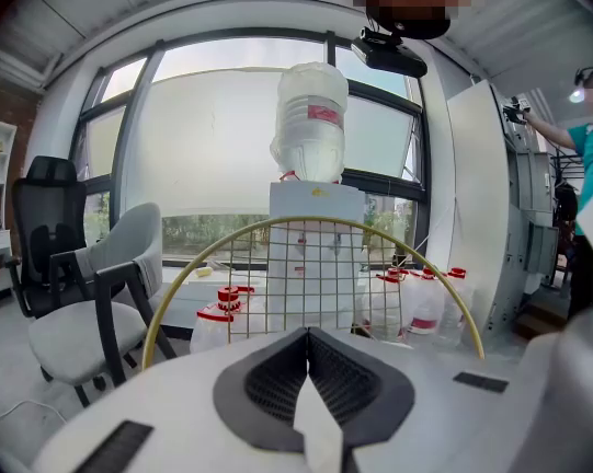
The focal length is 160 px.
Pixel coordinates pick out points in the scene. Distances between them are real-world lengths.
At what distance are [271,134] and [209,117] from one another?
49.6cm

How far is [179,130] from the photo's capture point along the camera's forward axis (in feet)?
3.32

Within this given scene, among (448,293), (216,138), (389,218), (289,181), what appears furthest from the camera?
(389,218)

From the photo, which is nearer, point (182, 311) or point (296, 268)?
point (296, 268)

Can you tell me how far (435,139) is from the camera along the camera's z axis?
1.02 m

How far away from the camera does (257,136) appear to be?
3.555ft

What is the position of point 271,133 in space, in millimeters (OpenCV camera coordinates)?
(-186, -751, 1091)

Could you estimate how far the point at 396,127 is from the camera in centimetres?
119.5

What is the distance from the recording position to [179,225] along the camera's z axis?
1154 mm

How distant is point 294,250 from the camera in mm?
450

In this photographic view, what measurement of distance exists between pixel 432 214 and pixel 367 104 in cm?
107.3

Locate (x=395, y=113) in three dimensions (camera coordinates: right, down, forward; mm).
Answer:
(870, -1130, 1161)

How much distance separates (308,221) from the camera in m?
0.41

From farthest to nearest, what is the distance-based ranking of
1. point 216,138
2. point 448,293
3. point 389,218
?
1. point 389,218
2. point 216,138
3. point 448,293

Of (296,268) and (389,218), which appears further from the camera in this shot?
(389,218)

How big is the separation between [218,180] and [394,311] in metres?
1.34

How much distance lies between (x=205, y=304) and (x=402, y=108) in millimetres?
2106

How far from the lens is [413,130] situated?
120.0 cm

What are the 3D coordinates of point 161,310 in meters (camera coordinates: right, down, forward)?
(-0.190, 0.101, 0.183)

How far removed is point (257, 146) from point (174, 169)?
64.3cm

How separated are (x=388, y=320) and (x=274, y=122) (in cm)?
143.4

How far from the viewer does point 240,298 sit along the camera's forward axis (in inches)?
20.13

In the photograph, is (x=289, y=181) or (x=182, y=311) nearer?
(x=289, y=181)
